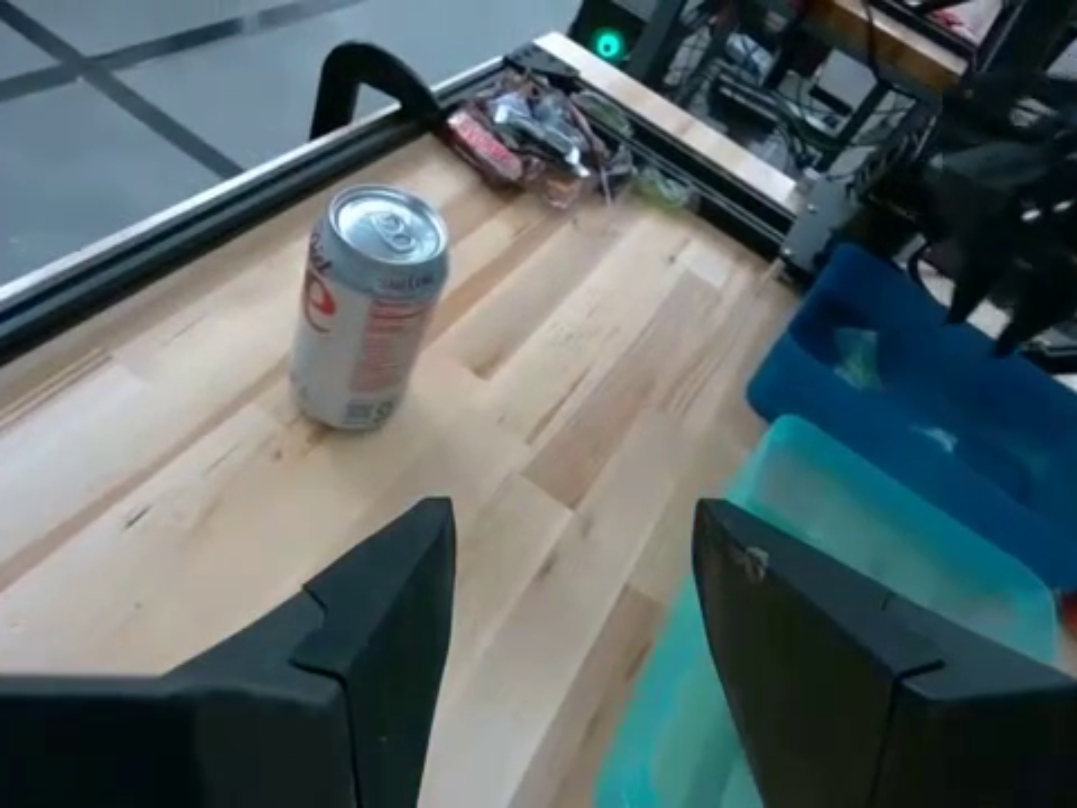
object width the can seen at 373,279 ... 0.062 m.
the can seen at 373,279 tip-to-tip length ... 0.128 m.
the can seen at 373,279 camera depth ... 0.320 m.
